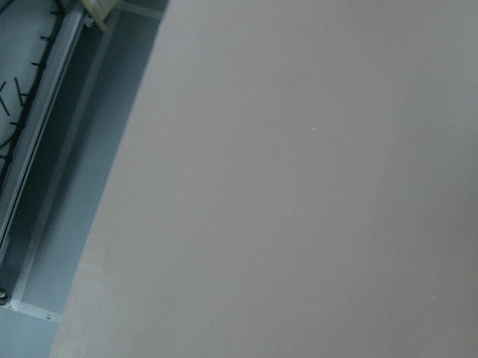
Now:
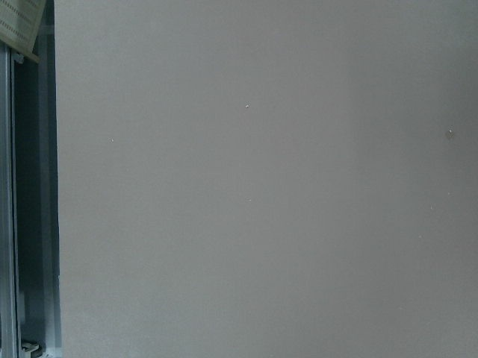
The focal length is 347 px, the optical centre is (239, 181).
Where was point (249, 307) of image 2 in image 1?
[258, 313]
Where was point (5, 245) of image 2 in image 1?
[13, 186]
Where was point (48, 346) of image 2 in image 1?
[13, 298]
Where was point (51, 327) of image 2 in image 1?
[24, 280]
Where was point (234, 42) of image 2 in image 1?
[321, 71]
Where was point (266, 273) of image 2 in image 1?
[283, 286]
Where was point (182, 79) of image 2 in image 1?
[264, 88]
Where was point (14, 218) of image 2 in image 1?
[30, 164]
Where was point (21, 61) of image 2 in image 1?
[89, 25]
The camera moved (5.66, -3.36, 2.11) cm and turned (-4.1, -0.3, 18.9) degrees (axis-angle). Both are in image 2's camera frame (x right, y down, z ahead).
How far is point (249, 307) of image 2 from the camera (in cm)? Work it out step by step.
Match in image 1: (258, 313)
Lens distortion: small
Corrected for the turn = (258, 313) rotated by (4.1, 0.3, -18.9) degrees = (296, 273)
Parallax in x = 296 - 249 = 47 px
Pixels from centre = 296 - 239 = 57 px
Depth = (focal length * move right - pixels from centre * move ahead) / parallax = (347 * 5.66 - 57 * 2.11) / 47 = (1964.02 - 120.27) / 47 = 1843.75 / 47 = 39.2 cm
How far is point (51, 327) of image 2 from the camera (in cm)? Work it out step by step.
Match in image 1: (24, 280)
Lens distortion: small
Corrected for the turn = (24, 280) rotated by (4.1, 0.3, -18.9) degrees = (70, 316)
Parallax in x = 70 - 51 = 19 px
Pixels from centre = 70 - 239 = -169 px
Depth = (focal length * move right - pixels from centre * move ahead) / parallax = (347 * 5.66 - (-169) * 2.11) / 19 = (1964.02 - (-356.59)) / 19 = 2320.61 / 19 = 122.1 cm
